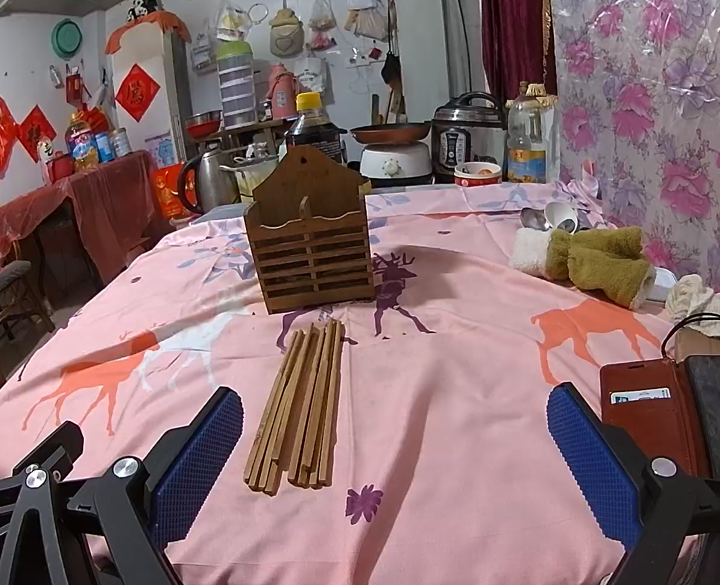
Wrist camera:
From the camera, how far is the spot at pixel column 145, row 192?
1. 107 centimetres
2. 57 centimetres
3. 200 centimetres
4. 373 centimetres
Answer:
3
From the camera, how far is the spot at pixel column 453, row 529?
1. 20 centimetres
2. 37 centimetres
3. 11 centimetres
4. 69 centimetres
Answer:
1
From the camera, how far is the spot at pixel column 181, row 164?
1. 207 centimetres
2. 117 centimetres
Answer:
1
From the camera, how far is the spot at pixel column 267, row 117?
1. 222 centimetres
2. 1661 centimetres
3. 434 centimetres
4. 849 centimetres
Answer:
1
